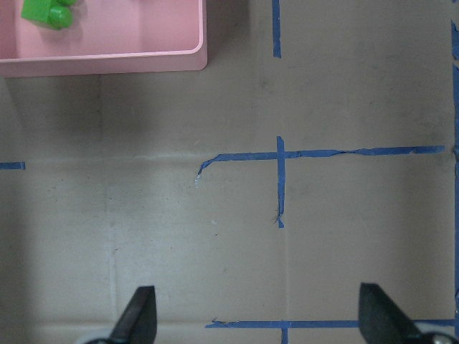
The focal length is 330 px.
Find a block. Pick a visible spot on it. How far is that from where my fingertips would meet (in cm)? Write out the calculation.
Where the fingertips would meet: pixel (255, 292), depth ≈ 16.0 cm
Block: pixel (51, 13), depth ≈ 44.2 cm
Ahead = object depth - fingertip depth = 44.2 - 16.0 = 28.2 cm
Right of the fingertips ≈ -25.0 cm
Down from the fingertips ≈ -26.8 cm
Straight-line distance = √(ahead² + right² + down²) = √(28.2² + (-25.0)² + (-26.8)²) = 46.2 cm
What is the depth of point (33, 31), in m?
0.476
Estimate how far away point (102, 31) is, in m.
0.469
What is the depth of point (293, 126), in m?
0.461
